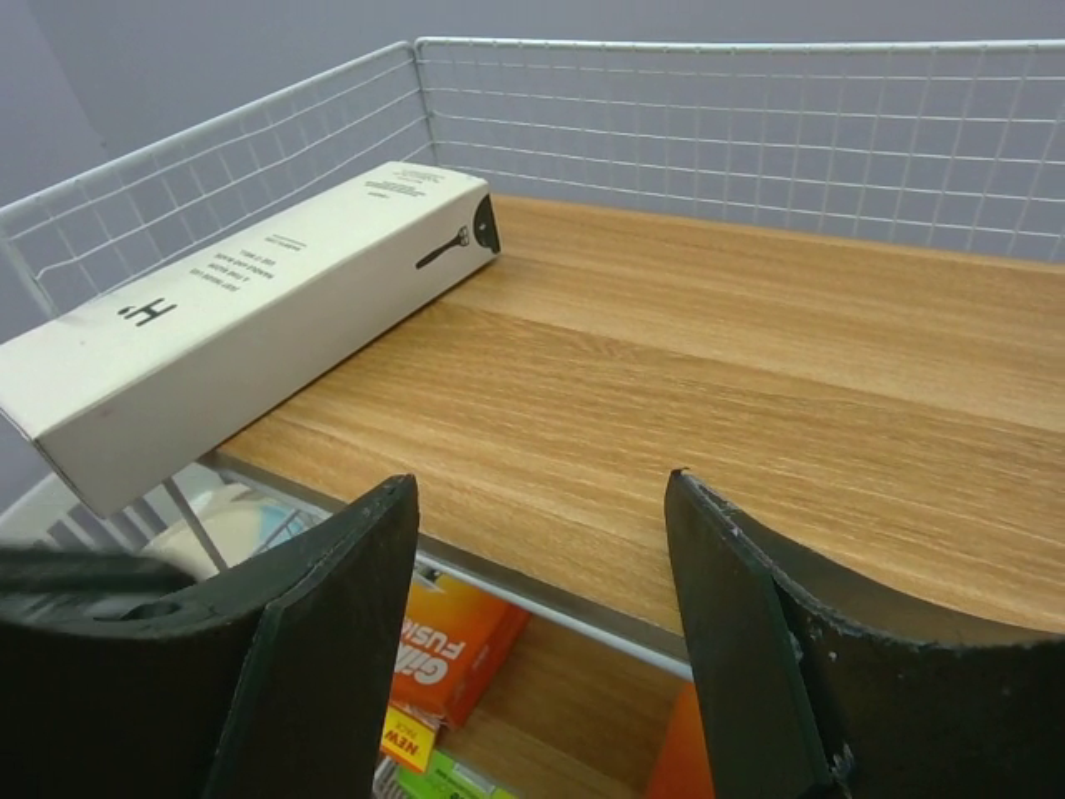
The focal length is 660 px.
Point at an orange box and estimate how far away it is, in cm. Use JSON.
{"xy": [683, 769], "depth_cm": 24.4}
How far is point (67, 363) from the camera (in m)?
0.175
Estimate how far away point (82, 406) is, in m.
0.161
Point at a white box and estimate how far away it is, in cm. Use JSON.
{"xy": [138, 382], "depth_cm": 16.9}
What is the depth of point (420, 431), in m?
0.191
